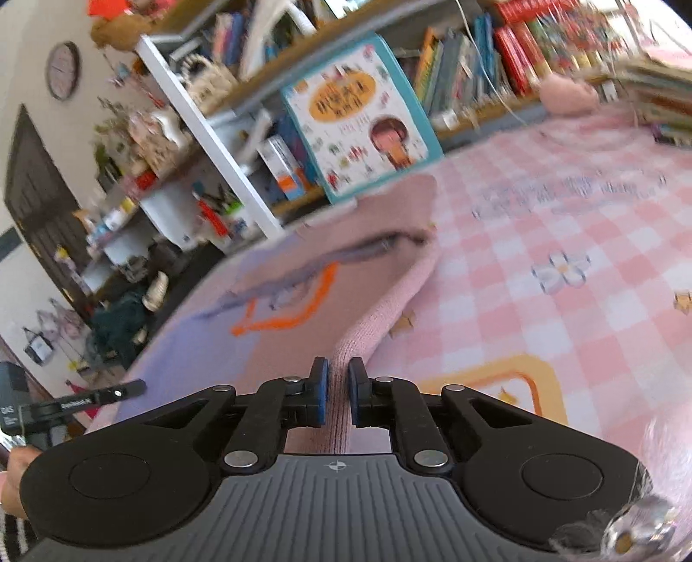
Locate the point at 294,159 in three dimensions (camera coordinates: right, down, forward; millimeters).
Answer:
(-90, -292, 689)

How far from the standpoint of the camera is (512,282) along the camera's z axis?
203 mm

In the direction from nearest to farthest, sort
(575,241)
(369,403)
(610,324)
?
(369,403) → (610,324) → (575,241)

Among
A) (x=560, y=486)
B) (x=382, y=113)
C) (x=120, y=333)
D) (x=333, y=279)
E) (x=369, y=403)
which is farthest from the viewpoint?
(x=120, y=333)

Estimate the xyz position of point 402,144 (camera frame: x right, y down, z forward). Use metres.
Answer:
(0.124, -0.263, 0.543)

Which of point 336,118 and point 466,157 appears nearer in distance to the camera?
point 466,157

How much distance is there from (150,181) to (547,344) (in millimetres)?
1004

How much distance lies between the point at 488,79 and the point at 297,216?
0.538 m

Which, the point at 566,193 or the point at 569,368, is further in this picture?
the point at 566,193

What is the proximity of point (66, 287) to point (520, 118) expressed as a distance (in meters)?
2.871

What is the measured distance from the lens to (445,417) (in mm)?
81

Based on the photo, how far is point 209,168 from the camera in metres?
1.014

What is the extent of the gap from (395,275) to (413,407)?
20.6 cm

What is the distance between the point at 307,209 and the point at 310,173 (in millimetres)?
90

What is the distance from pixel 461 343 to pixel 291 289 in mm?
237

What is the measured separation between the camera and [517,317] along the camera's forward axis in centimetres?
17.8

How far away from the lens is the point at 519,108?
17.36 inches

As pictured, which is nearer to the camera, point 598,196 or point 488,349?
point 488,349

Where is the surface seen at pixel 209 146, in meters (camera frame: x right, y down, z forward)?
(-0.280, -0.318, 0.637)

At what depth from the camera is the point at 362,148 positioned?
57.4 cm

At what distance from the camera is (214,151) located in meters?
0.644

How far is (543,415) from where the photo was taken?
0.399ft

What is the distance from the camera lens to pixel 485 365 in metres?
0.166
